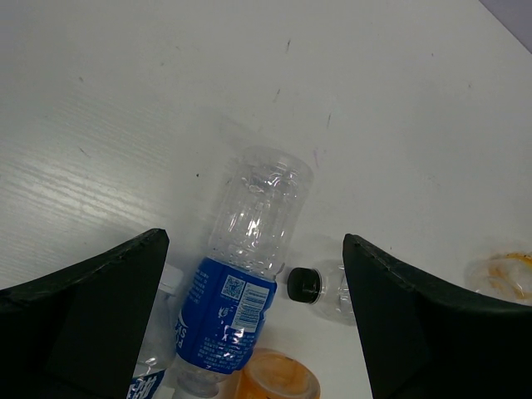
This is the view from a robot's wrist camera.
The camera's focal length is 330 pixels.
<question>The white cap near (172,276) within 0.07 m of the fingers' ends?</question>
<answer>no</answer>
<question>Should the TCP slide left or right to align with the blue label near (220,320)?</question>
<answer>My answer: left.</answer>
<question>Operator check: the orange bottle left or right of TCP?</question>
<answer>Pretty sure it's right.</answer>
